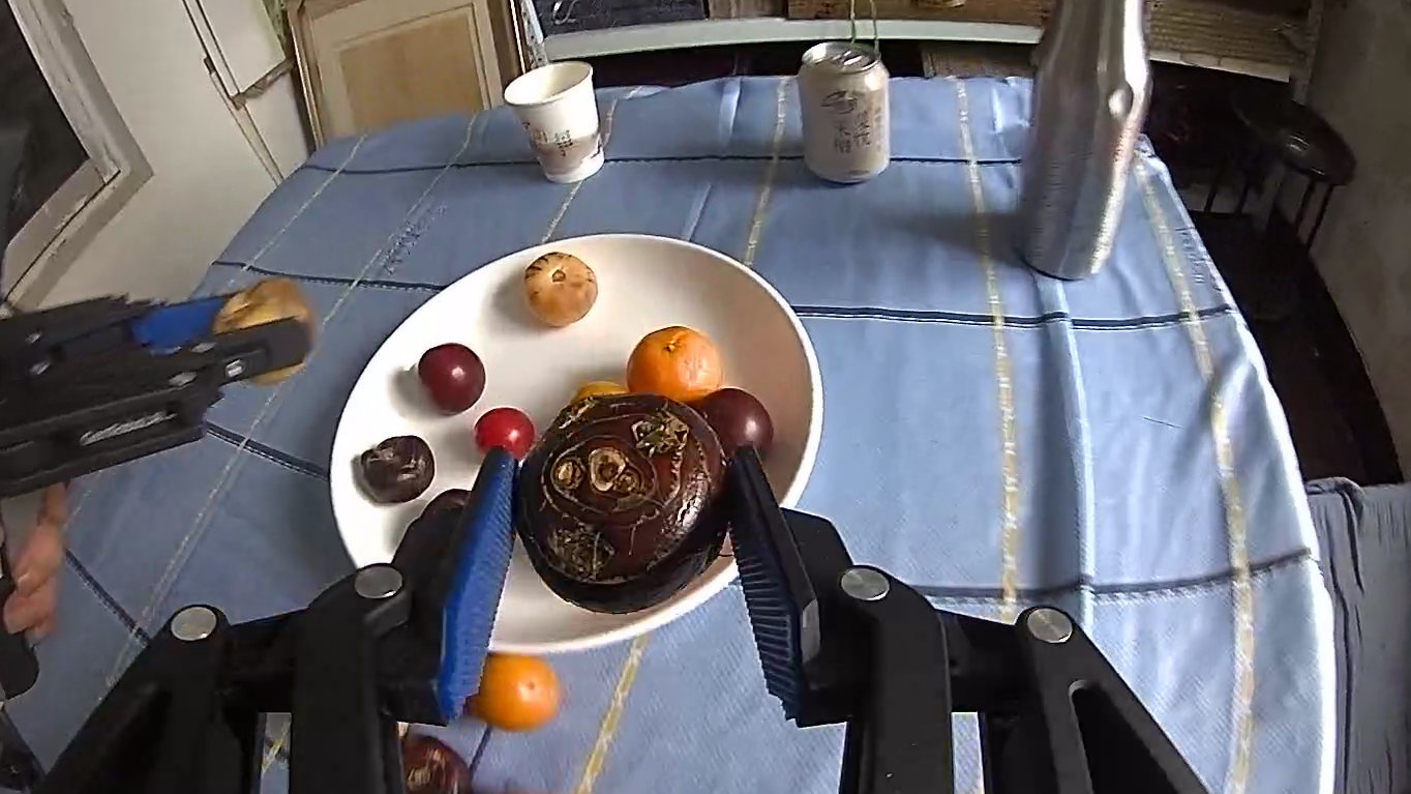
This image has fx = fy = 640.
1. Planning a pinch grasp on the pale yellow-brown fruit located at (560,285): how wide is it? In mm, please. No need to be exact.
Probably around 42 millimeters.
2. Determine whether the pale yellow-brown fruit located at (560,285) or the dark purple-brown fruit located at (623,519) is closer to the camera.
Pretty sure it's the dark purple-brown fruit.
